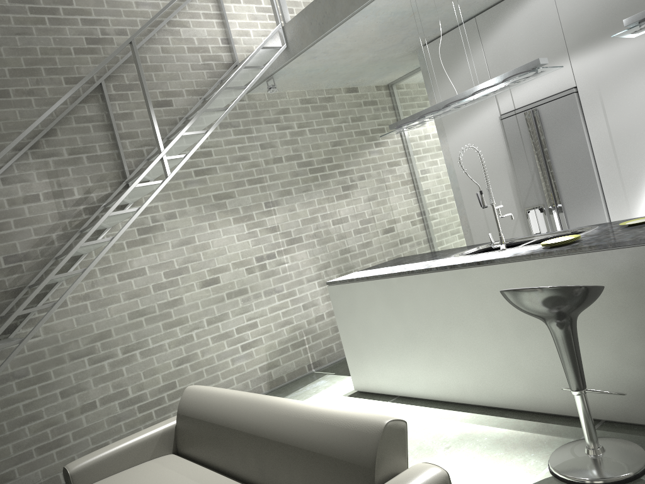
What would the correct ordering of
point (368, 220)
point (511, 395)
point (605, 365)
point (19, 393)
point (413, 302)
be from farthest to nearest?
point (368, 220) → point (19, 393) → point (413, 302) → point (511, 395) → point (605, 365)

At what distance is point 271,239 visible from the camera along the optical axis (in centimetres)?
578

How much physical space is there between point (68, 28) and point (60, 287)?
88.9 inches

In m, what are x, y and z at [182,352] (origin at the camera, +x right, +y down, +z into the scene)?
(-1.27, 1.00, 5.07)

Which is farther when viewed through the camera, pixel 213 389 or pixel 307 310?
pixel 307 310

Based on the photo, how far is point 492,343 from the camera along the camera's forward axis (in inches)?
139

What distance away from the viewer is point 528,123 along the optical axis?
498 centimetres

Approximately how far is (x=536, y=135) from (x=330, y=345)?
116 inches

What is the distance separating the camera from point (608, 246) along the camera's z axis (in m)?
2.82

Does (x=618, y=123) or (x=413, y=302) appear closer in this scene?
(x=413, y=302)

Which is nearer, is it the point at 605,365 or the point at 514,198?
the point at 605,365

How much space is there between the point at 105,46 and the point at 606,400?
15.8ft

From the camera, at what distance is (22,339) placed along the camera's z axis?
140 inches

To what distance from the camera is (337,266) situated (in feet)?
20.5

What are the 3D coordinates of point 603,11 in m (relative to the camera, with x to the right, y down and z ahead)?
(2.20, -1.80, 4.37)

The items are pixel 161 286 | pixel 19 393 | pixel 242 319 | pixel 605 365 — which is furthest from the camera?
pixel 242 319

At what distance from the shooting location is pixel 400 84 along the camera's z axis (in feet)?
22.8

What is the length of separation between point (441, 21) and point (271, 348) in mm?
3527

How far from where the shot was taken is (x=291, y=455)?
7.47ft

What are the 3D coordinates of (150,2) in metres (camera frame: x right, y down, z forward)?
(-1.65, -2.29, 5.36)

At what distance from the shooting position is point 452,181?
585 centimetres

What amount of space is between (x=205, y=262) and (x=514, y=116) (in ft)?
10.4

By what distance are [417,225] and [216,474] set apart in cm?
488
